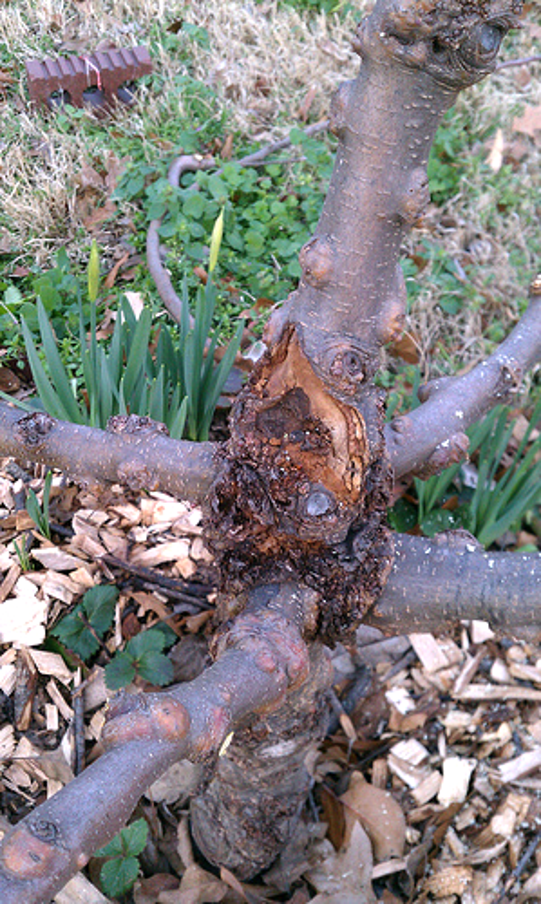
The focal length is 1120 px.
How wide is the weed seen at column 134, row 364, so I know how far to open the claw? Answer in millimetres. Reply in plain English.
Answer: Measured across, the weed seen at column 134, row 364 comes to 176 mm.
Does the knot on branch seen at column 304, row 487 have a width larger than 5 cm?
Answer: yes
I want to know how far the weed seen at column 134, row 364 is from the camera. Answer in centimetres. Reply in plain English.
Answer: The weed seen at column 134, row 364 is at a depth of 96.6 cm.
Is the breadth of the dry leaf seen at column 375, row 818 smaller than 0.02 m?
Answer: no
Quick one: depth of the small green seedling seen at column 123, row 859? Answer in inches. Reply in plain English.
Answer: The depth of the small green seedling seen at column 123, row 859 is 32.7 in.
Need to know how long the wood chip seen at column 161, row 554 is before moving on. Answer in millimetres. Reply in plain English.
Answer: Tip to tip, the wood chip seen at column 161, row 554 measures about 55 mm.
